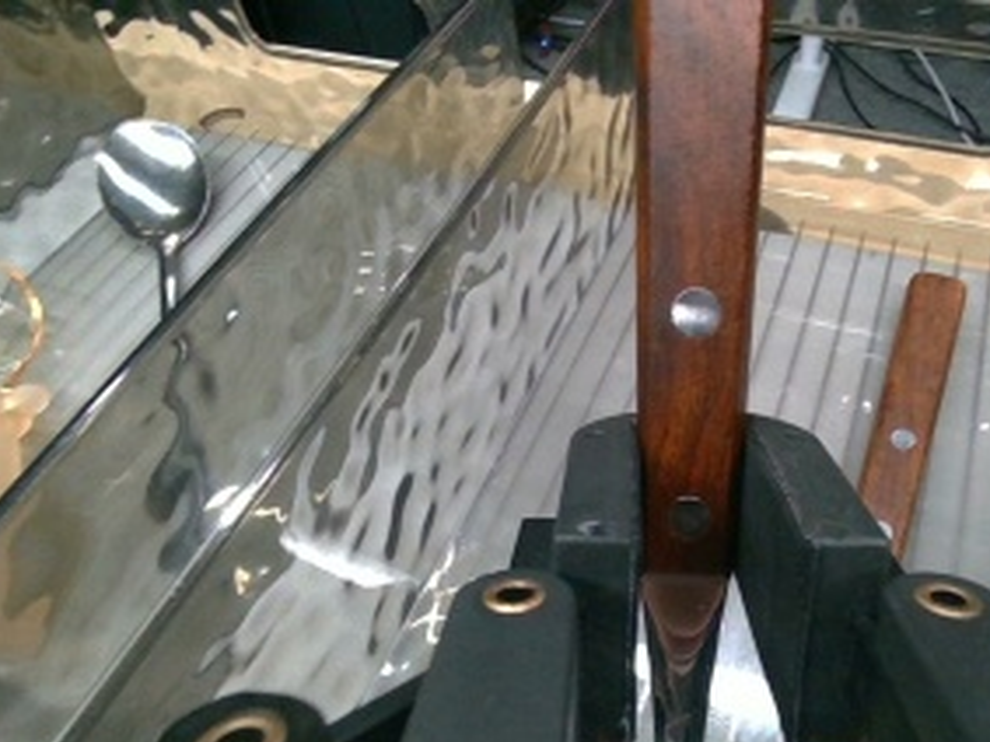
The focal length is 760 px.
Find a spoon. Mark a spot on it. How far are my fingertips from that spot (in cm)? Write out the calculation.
Where the fingertips would meet: at (671, 464), depth ~ 11.2 cm
Spoon: at (152, 169), depth ~ 25.9 cm
Forward = object depth - fingertip depth = 25.9 - 11.2 = 14.7 cm
Right of the fingertips ~ -16.6 cm
Down from the fingertips ~ -9.2 cm
Total distance = sqrt(forward**2 + right**2 + down**2) = sqrt(14.7**2 + (-16.6)**2 + (-9.2)**2) = 24.0 cm
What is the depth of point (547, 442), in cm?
21.3
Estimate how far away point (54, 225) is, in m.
0.266
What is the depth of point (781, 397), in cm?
21.7
